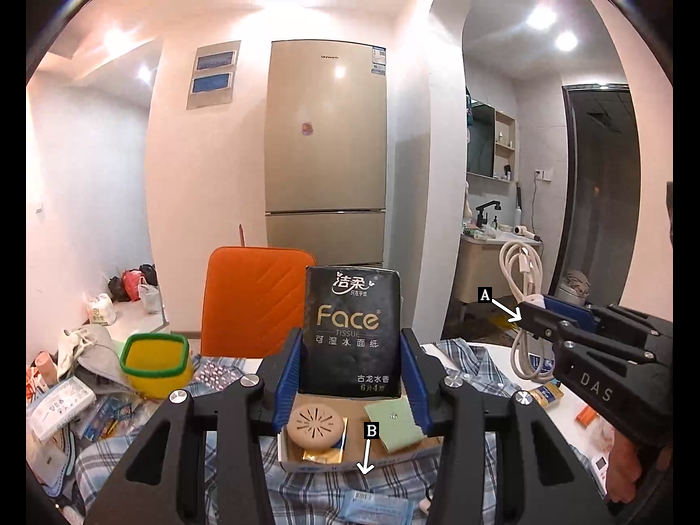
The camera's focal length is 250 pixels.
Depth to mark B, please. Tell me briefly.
Somewhere near 25.4 cm.
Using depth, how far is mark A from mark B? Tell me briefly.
The distance is about 28.3 cm.
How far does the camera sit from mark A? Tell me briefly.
About 14.3 cm from the camera.
